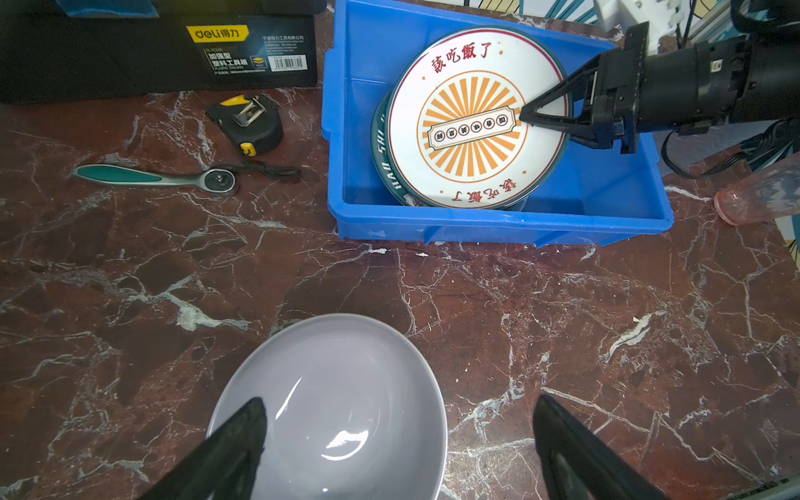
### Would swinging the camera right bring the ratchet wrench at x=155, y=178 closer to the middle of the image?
no

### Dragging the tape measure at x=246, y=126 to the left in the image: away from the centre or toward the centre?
away from the centre

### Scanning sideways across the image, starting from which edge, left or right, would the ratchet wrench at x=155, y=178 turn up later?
right

